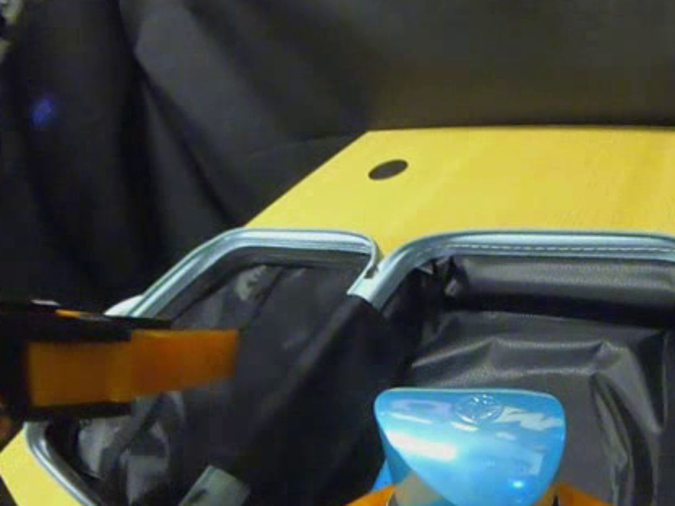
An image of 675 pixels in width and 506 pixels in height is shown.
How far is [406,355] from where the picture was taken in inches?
15.62

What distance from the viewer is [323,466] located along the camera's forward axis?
316 millimetres

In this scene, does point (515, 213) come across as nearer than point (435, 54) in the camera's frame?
Yes

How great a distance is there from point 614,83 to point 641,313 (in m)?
0.380

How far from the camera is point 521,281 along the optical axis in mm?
369

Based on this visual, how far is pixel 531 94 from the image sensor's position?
0.601 m

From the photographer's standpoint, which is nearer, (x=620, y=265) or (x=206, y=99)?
(x=620, y=265)

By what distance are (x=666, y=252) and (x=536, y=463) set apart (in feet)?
0.918

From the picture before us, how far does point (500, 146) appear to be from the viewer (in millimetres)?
640

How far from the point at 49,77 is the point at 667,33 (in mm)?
964

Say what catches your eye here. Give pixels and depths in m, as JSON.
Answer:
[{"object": "blue bottle", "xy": [469, 475], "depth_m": 0.091}, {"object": "suitcase", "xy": [550, 248], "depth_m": 0.349}]

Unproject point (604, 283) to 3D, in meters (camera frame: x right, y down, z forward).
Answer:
(0.186, 0.024, 0.327)

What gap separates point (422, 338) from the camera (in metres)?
0.414

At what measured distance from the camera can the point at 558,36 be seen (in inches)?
20.75

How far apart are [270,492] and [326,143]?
0.665 metres

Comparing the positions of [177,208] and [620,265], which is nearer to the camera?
[620,265]

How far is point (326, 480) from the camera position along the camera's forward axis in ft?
1.032

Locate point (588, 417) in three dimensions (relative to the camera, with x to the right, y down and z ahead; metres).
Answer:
(0.163, 0.127, 0.300)
